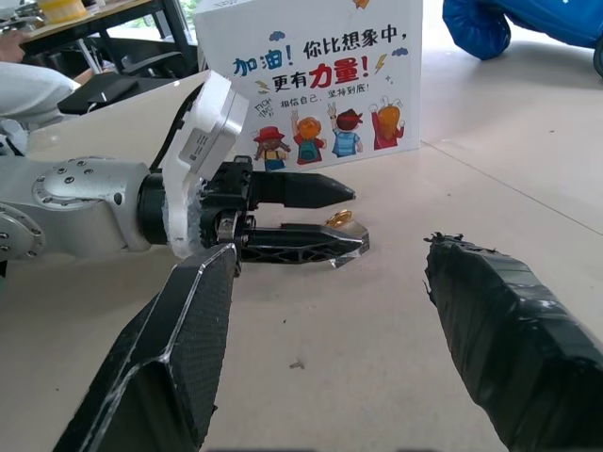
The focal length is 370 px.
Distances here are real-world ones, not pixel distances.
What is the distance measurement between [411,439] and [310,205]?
16.4 cm

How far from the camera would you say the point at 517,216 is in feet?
0.81

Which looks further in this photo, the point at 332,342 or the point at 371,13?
the point at 371,13

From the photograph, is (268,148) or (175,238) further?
(268,148)

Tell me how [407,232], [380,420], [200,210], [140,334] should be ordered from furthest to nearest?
[407,232] > [200,210] > [380,420] > [140,334]

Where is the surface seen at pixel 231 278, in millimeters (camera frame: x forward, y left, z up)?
(99, 17, -15)

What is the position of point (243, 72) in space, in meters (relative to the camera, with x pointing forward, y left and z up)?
(0.281, 0.040, 0.114)

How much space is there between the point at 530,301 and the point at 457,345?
2.5 centimetres

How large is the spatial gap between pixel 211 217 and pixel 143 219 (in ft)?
0.16

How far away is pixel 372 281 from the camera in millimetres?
232

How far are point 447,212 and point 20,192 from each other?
276 millimetres

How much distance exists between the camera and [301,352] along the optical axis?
0.21m

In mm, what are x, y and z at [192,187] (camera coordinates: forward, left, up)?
(197, 55, 18)

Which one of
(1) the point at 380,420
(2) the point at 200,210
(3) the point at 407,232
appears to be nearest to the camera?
(1) the point at 380,420

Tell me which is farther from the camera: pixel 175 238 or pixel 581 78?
pixel 581 78

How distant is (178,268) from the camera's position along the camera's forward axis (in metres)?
0.08

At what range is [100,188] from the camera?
21.5cm

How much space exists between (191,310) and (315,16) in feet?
0.82

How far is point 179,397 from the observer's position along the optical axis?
62 millimetres

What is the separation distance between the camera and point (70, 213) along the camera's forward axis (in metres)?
0.21

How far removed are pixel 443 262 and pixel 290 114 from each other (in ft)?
0.77

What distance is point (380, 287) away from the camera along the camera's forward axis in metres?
0.23

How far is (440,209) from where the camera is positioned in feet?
0.88
